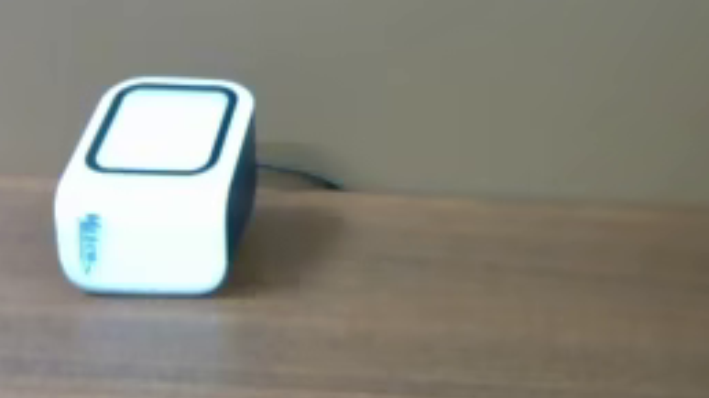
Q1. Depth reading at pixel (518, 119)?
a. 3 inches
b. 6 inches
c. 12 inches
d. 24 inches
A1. d. 24 inches

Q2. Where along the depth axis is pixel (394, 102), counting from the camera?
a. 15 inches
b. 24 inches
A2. b. 24 inches

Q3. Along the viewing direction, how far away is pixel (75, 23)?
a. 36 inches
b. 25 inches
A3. b. 25 inches

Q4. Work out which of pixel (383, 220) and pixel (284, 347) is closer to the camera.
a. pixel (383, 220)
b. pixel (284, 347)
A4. b. pixel (284, 347)

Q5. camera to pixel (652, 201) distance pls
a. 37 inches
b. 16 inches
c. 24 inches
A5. c. 24 inches

